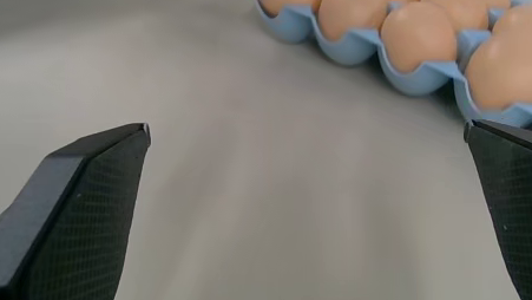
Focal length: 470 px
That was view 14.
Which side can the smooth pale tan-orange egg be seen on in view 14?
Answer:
Right.
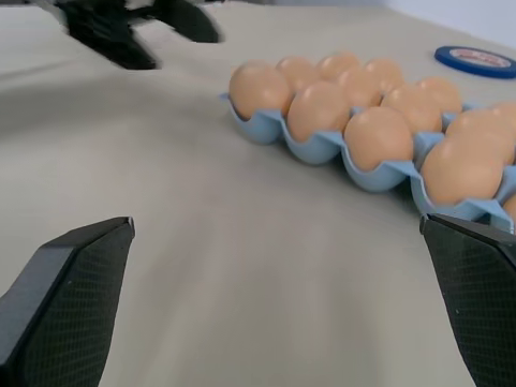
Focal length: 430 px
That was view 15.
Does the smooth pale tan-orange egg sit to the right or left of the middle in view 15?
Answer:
Right.
